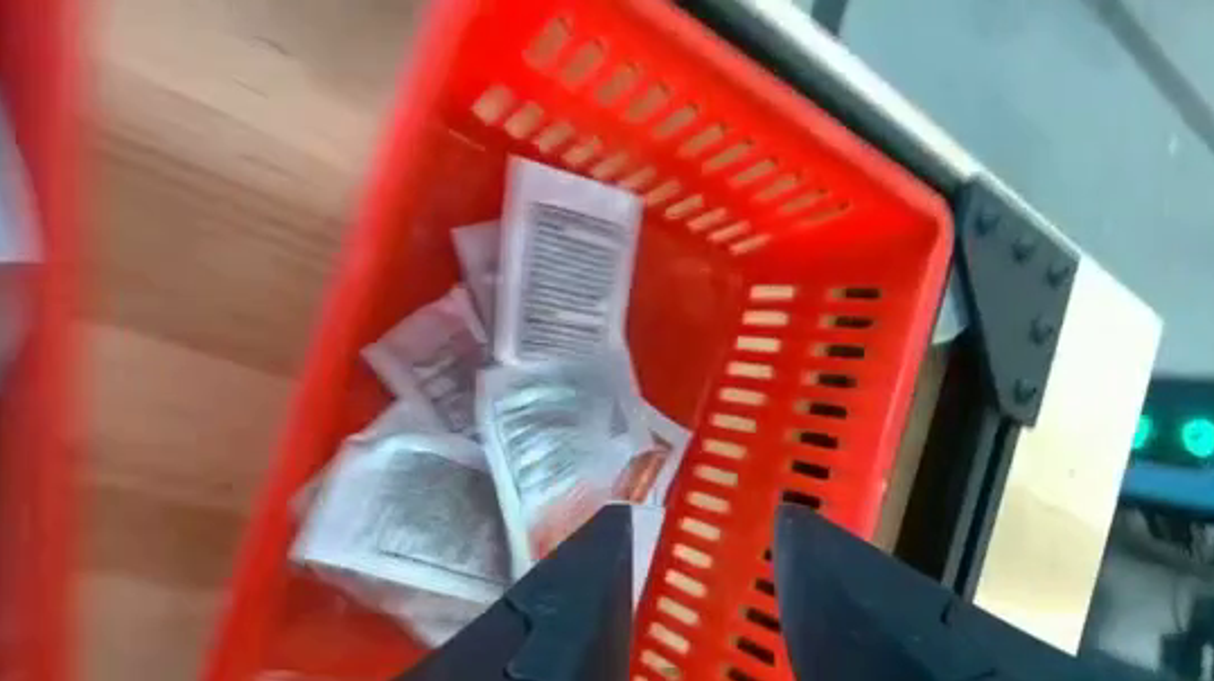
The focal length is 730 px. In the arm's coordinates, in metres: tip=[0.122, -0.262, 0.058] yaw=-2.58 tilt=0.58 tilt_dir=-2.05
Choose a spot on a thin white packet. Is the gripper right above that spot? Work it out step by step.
Thin white packet: at (427, 357)
Going straight down, the gripper lands at: (554, 473)
Offset right in the image ≈ -0.026 m
Offset up in the image ≈ 0.026 m
Image right, in the arm's axes = (cos(yaw), sin(yaw)) = (cos(-2.58), sin(-2.58)) = (-0.846, -0.533)
Image up, in the arm's axes = (-sin(yaw), cos(yaw)) = (0.533, -0.846)
Move = offset right × image right + offset up × image up = -0.026 × (-0.846, -0.533) + 0.026 × (0.533, -0.846) = (0.036, -0.008) m
Goal = tip + move = (0.122, -0.262) + (0.036, -0.008) = (0.158, -0.270) m
Distance to move = √(0.036² + (-0.008)²) = 0.037 m
Lined up (within 0.02 m)? 0.037 ≥ 0.02, so no
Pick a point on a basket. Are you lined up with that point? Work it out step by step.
Basket: at (592, 86)
Going straight down, the gripper lands at: (554, 473)
Offset right in the image ≈ -0.001 m
Offset up in the image ≈ 0.077 m
Image right, in the arm's axes = (cos(yaw), sin(yaw)) = (cos(-2.58), sin(-2.58)) = (-0.846, -0.533)
Image up, in the arm's axes = (-sin(yaw), cos(yaw)) = (0.533, -0.846)
Move = offset right × image right + offset up × image up = -0.001 × (-0.846, -0.533) + 0.077 × (0.533, -0.846) = (0.042, -0.065) m
Goal = tip + move = (0.122, -0.262) + (0.042, -0.065) = (0.164, -0.327) m
Distance to move = √(0.042² + (-0.065)²) = 0.077 m
Lined up (within 0.02 m)? 0.077 ≥ 0.02, so no
